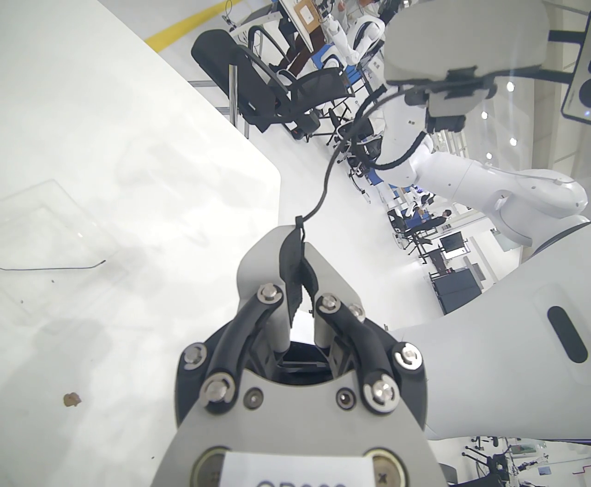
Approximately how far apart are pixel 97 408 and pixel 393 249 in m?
4.96

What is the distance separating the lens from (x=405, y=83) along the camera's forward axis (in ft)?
0.29

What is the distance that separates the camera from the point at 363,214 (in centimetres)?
407.4

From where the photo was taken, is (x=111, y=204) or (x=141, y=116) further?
(x=141, y=116)

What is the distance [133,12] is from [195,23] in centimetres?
78.7

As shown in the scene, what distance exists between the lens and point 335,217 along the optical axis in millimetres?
3124

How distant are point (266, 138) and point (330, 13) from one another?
1.21 metres

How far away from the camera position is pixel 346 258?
288.3cm

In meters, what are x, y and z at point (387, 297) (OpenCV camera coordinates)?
(1.351, 0.829, 3.401)

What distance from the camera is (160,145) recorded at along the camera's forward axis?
34.9cm

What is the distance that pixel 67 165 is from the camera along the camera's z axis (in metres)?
0.23

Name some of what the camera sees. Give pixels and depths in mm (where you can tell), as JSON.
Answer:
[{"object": "strip", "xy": [71, 267], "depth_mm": 207}, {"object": "clear plastic sheet", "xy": [47, 217]}]

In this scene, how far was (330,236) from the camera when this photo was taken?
2760mm

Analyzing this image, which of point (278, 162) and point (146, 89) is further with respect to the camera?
point (278, 162)

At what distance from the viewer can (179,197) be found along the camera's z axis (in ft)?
1.13

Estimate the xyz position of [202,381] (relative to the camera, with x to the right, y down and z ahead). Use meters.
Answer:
(-0.030, 0.043, 0.067)

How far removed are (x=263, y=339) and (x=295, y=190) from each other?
2.44 meters

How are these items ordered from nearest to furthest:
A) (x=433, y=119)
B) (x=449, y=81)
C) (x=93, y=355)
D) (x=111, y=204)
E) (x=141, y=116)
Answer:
(x=449, y=81) < (x=433, y=119) < (x=93, y=355) < (x=111, y=204) < (x=141, y=116)
